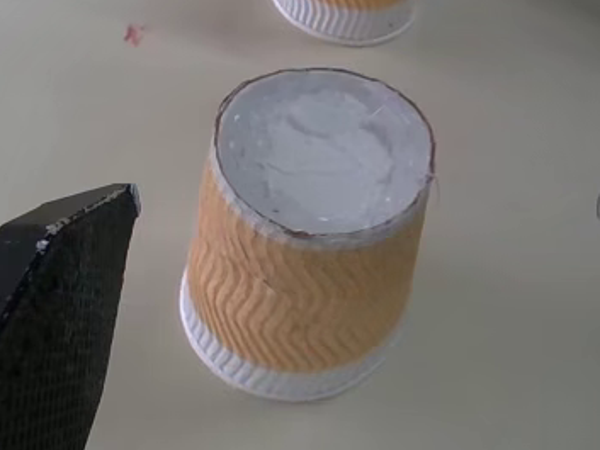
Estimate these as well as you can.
The surface at (245, 168) — depth? No need to be exact.
Answer:
6 inches from the camera.
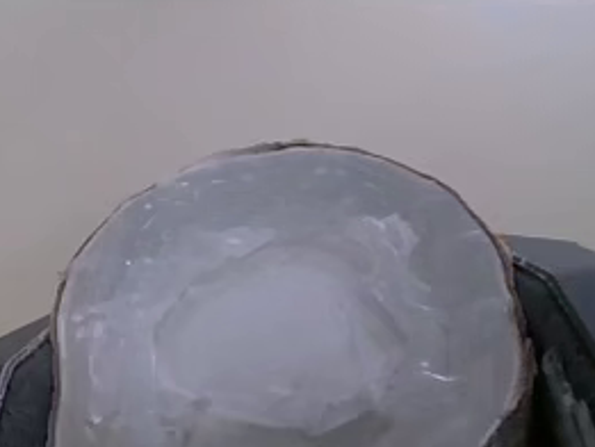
The surface at (233, 188) — depth? No need to be exact.
Answer:
4 inches from the camera.
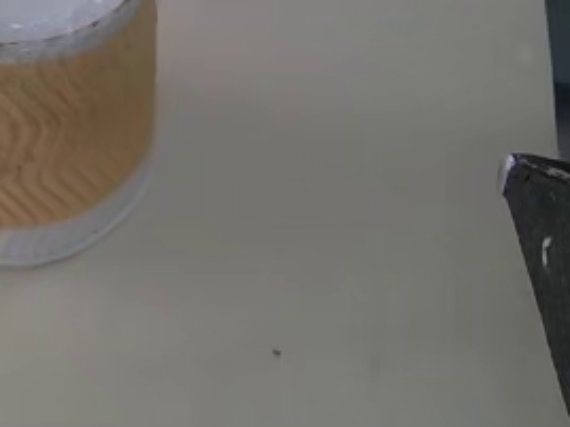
The surface at (149, 326) — depth? No need to be exact.
Answer:
8 inches from the camera.
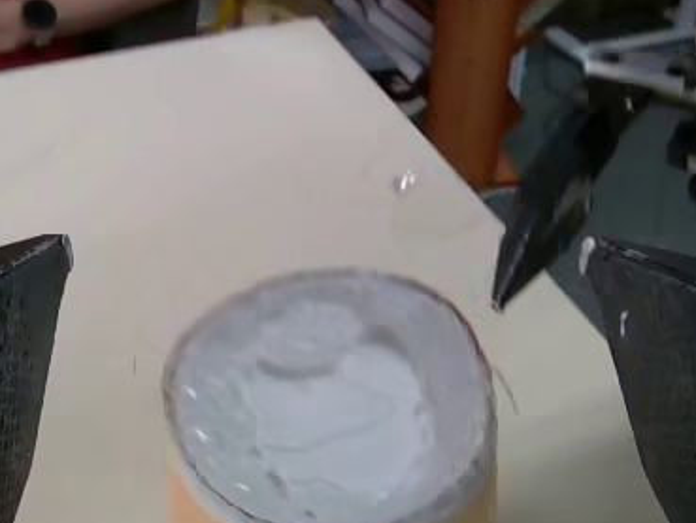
The surface at (66, 29) — depth? No need to be exact.
Answer:
33 inches from the camera.
